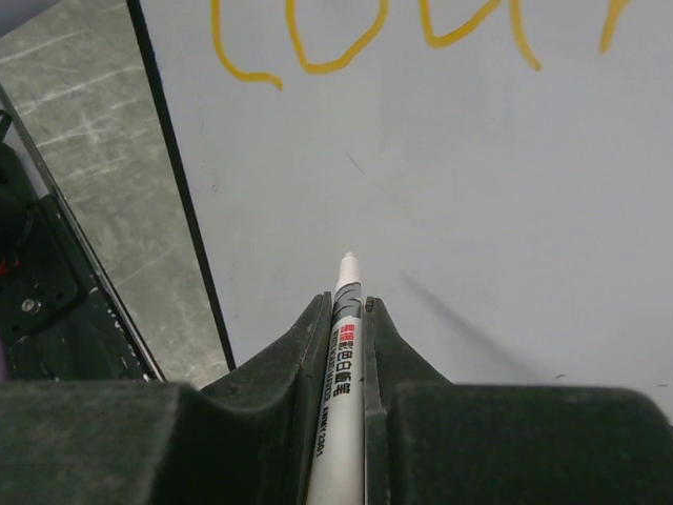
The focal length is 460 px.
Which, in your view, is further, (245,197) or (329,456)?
(245,197)

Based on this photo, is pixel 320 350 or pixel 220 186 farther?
pixel 220 186

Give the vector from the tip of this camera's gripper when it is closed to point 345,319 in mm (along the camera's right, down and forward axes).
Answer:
(-2, 1, -21)

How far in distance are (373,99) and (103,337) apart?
0.960ft

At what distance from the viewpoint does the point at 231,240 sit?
244 mm

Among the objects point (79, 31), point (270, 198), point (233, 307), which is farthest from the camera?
point (79, 31)

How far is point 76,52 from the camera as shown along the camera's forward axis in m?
0.496

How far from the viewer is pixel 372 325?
11.7 cm

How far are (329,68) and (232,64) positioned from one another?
42 mm

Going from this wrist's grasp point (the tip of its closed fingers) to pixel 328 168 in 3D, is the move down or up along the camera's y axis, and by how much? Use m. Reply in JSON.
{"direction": "up", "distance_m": 0.057}

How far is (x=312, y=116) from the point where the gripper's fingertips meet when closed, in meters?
0.094

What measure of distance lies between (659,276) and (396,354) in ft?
0.577

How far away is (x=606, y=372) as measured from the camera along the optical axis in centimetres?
23.8

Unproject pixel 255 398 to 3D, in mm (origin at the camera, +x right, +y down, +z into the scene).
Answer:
(-13, 23, 72)

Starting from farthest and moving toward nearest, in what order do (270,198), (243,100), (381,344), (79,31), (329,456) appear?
(79,31), (270,198), (243,100), (381,344), (329,456)

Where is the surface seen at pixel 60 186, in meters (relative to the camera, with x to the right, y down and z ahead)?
(-0.252, -0.060, 0.431)

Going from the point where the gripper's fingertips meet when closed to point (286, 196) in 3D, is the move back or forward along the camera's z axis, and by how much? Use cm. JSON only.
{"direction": "forward", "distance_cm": 7.4}

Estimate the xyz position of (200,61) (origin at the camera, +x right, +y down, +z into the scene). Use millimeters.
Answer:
(-58, -82, 199)

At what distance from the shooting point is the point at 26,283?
385 mm

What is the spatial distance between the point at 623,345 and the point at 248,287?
20.3 cm

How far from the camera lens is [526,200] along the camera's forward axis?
7.80 inches

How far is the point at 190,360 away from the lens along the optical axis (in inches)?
13.61

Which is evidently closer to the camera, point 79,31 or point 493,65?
point 493,65

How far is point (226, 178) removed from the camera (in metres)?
0.226

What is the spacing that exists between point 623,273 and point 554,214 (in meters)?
0.047

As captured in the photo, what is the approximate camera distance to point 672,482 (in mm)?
29

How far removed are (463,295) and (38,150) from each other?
1.418ft
